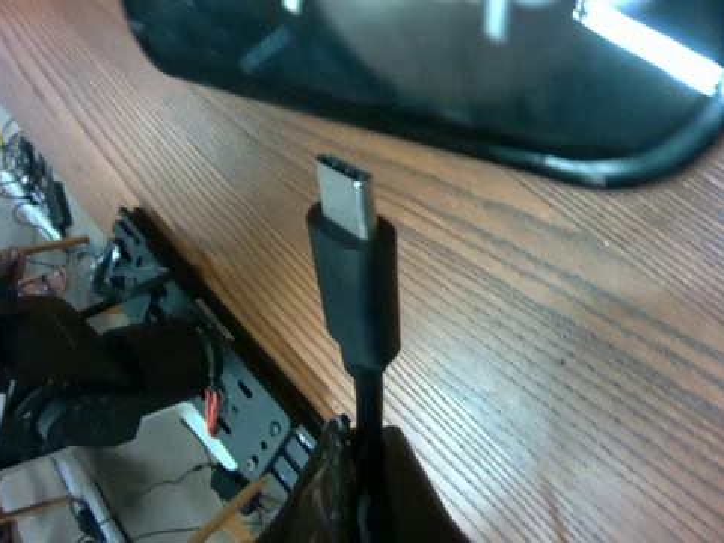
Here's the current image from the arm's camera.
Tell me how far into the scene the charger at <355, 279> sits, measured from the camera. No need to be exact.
8cm
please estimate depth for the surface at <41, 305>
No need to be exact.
28cm
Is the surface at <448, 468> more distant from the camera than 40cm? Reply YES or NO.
NO
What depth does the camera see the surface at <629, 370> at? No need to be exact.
23cm
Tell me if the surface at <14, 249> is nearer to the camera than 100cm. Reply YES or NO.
NO
